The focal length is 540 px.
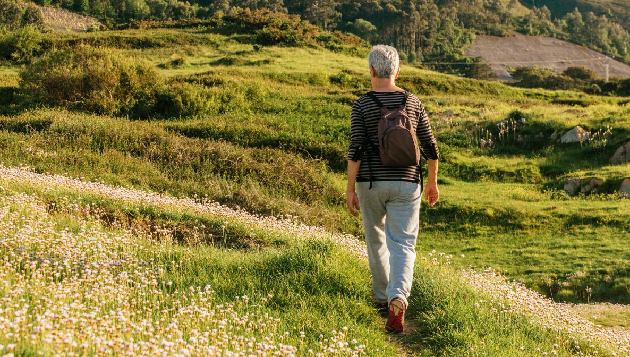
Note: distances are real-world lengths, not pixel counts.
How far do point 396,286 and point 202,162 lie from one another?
38.8ft

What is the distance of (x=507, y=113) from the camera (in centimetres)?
2614

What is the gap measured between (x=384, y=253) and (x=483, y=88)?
42.7 meters

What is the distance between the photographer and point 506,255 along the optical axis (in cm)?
1227

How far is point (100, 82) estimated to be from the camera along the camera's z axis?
75.5ft

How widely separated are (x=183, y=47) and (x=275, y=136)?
2895 cm

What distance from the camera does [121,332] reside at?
351cm

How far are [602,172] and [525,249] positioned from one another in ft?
24.1

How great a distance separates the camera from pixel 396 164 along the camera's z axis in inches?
188

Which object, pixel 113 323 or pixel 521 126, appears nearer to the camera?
pixel 113 323

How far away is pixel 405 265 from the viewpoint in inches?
193

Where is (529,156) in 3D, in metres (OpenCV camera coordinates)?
(8.69, -0.89, 21.80)

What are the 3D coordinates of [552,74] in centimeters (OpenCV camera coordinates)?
(3112, -1360, 7037)

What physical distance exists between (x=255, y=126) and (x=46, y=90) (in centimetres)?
1006

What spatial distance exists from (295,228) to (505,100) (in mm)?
32436

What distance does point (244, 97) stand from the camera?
26.9 meters

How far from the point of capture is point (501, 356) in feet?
14.0

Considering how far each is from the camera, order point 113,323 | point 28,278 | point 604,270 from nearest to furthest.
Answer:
point 113,323
point 28,278
point 604,270

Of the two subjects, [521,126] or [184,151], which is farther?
[521,126]

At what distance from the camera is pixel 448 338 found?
4.79 m

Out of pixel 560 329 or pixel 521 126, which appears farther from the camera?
pixel 521 126

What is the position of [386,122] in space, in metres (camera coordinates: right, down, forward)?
(0.63, -0.49, 4.76)

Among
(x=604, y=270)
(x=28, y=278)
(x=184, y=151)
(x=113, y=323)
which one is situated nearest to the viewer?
(x=113, y=323)
